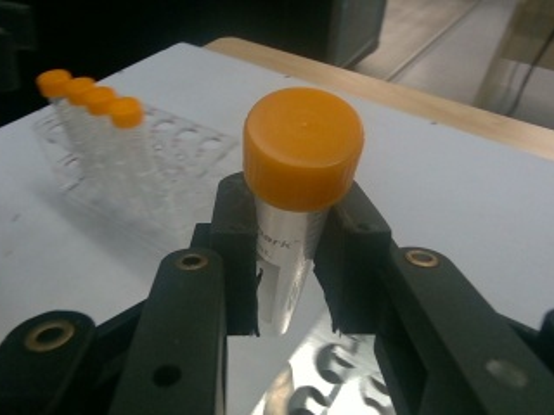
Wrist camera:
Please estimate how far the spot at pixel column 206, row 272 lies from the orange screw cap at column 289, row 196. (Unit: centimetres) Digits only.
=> 2.2
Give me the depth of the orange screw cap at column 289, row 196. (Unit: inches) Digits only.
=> 3.0
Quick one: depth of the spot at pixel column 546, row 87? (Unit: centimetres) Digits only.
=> 188.4
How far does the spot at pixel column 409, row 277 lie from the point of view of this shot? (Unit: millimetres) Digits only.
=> 70
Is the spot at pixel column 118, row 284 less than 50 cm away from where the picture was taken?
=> Yes.
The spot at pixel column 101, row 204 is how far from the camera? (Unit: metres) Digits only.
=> 0.335
